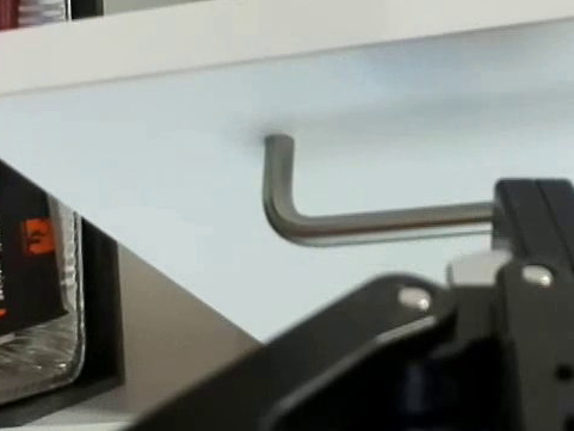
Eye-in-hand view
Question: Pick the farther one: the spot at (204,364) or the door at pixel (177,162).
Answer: The spot at (204,364)

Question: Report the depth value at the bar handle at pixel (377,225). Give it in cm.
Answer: Approx. 20.5 centimetres

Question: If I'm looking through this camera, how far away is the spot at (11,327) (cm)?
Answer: Approx. 91.6 centimetres

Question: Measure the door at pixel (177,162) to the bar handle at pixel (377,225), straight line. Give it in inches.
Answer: Approx. 2.5 inches

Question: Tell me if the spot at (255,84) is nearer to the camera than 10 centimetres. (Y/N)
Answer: N

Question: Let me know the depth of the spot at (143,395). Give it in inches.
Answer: Approx. 39.5 inches

